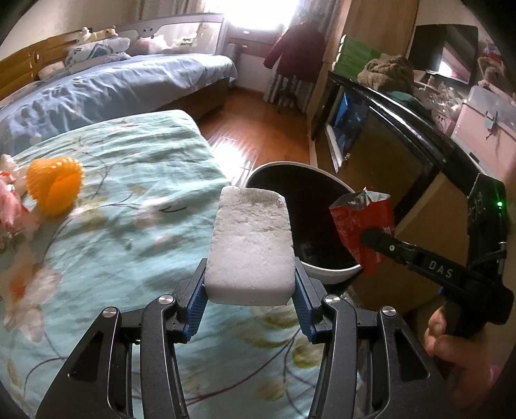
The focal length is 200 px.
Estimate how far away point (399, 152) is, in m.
0.319
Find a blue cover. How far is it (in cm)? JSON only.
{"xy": [138, 85], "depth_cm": 55.2}
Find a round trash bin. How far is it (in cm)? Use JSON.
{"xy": [309, 190], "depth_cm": 33.8}
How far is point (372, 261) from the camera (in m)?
0.171
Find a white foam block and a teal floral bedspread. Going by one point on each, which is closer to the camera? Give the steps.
White foam block: pixel (250, 267), depth ≈ 9.8 cm
Teal floral bedspread: pixel (135, 234), depth ≈ 15.4 cm
Compare the depths: 9.8 < 15.4
Closer to the camera: white foam block
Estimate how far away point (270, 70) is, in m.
2.006
